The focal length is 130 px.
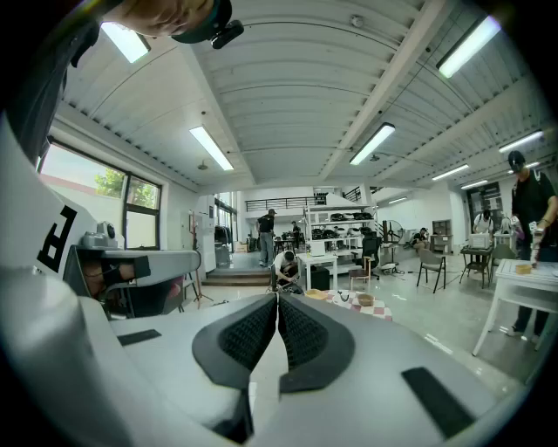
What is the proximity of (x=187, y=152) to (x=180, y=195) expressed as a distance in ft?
4.43

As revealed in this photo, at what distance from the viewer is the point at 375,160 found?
6.842ft

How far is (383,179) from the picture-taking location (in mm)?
3418

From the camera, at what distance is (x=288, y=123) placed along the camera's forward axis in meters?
1.76

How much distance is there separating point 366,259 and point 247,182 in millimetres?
3573

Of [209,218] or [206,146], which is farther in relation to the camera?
[209,218]

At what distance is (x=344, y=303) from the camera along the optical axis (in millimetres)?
751

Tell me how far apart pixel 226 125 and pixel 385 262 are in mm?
5473

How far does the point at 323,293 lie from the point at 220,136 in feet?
8.75

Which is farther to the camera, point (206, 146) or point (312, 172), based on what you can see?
point (312, 172)

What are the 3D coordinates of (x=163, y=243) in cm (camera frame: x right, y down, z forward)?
(-270.2, 39.7, 248.3)

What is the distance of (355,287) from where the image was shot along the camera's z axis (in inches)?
93.36

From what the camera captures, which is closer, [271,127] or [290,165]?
[271,127]

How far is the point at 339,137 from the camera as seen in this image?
6.740ft

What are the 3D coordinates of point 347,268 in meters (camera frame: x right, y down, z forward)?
(1.842, 1.137, 3.213)

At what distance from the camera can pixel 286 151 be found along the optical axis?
99.25 inches

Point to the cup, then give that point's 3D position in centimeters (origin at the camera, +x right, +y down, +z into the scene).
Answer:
(344, 297), at (41.0, 44.2, 70.9)

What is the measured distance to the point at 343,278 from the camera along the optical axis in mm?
2997
